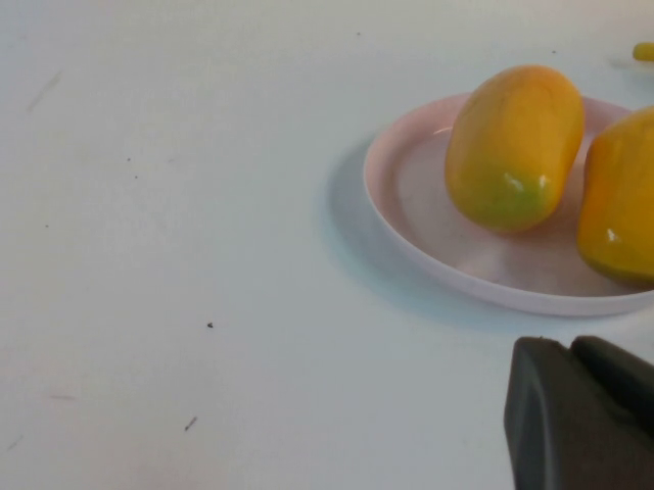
<question>Along the viewing direction, how far away is the spot at <38, 285>? Measure in inches.</question>
<answer>12.2 inches</answer>
<question>distance from camera to the pink plate located at <409, 204>? Measure in inches.</question>
<answer>13.7 inches</answer>
<question>The spot at <446, 437>: less than 7 inches from camera?</question>
<answer>no</answer>
<question>Work out how far the spot at <221, 300> is from the pink plate located at <409, 204>. Measure in inches.</question>
<answer>4.7 inches</answer>
<question>If you stretched a string from the spot at <560, 356> straight to the spot at <160, 235>, how long would it be? Measure in inches.</question>
<answer>10.6 inches</answer>
<question>The spot at <524, 19> and the spot at <160, 235>: which is further from the camera?</question>
<answer>the spot at <524, 19></answer>
<question>Please determine how far apart the spot at <38, 285> and the spot at <446, 437> are. Measure in inches.</question>
<answer>8.2 inches</answer>
